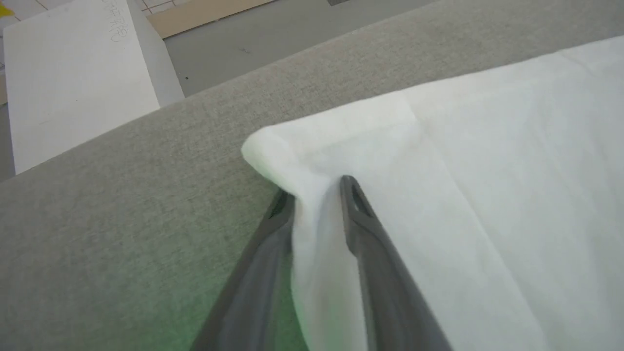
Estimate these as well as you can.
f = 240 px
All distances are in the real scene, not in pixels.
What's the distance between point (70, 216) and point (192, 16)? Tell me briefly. 22.9 inches
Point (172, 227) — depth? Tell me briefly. I'd estimate 3.3 inches.
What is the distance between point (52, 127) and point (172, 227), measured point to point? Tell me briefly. 16.1 inches or so.
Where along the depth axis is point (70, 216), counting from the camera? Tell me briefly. I'd estimate 3.4 inches.
